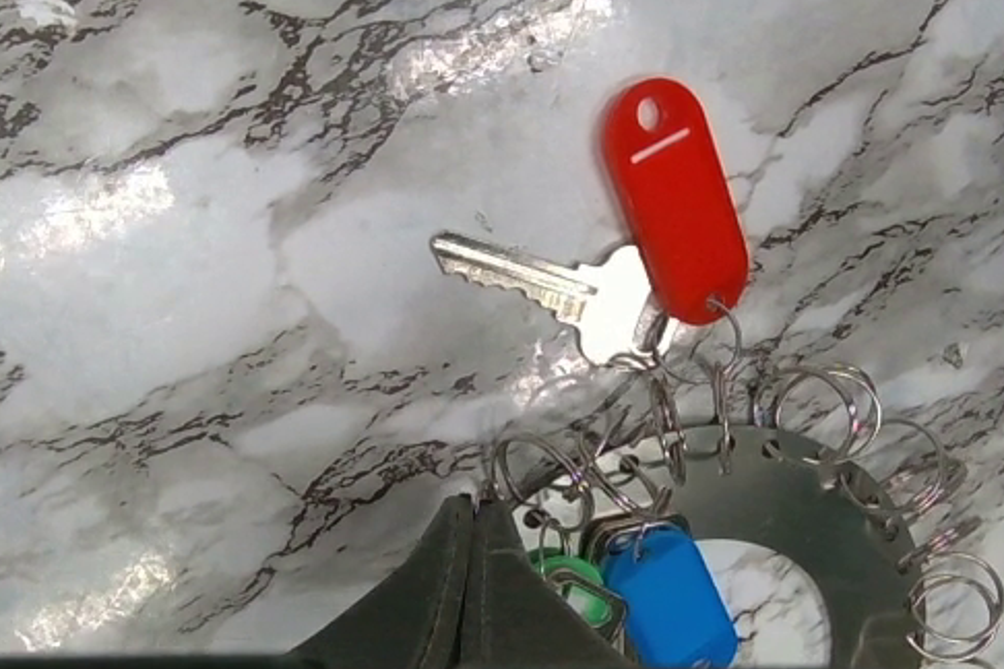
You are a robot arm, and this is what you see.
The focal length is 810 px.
| depth to the blue key seen at (678, 622) | 177 mm |
| depth to the red key seen at (660, 149) | 152 mm |
| the red key seen at (660, 149) longest visible dimension | 48 mm |
